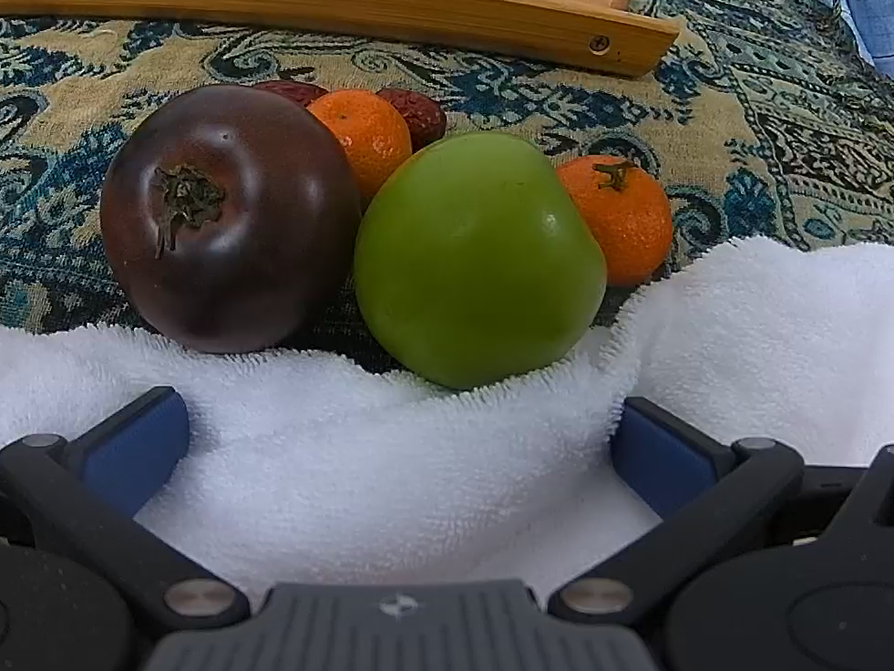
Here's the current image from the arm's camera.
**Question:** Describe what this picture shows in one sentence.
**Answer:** An open black gripper with blue pads is over a white towel, facing a dark purple round fruit, a green one, two small orange citrus fruits and some wrinkled red dried fruit on a patterned cloth.

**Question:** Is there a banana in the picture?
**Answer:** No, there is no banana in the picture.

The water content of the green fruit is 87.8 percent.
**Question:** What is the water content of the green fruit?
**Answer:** 87.8 percent

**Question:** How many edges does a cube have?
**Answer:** 12 edges

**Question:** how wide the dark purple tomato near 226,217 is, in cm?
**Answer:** about 6.2 cm

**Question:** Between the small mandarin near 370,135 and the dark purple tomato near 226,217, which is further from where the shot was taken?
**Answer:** the small mandarin

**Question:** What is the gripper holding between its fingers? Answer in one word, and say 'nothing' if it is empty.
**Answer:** Nothing

